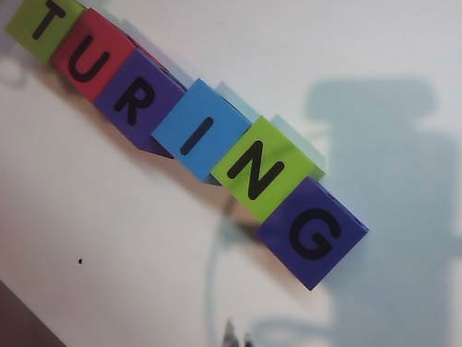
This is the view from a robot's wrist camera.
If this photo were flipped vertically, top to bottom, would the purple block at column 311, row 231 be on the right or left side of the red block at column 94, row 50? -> right
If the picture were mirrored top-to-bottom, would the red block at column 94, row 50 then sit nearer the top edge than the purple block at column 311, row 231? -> no
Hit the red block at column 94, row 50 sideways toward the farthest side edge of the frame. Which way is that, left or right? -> right
